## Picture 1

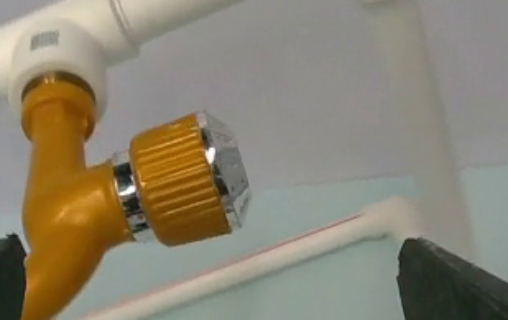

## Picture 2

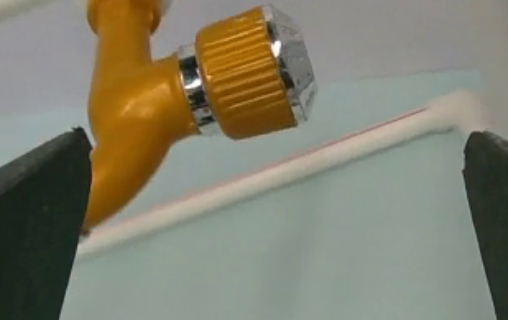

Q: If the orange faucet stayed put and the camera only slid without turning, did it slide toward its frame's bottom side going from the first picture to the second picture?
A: yes
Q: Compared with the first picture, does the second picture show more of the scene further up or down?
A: down
